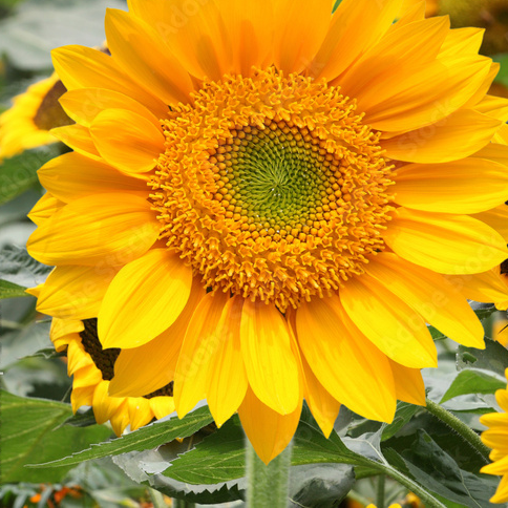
Operator: In the real world, how wide is the sunflower center disc at (271, 186)? (Unit: millimeters)
Robot: 88
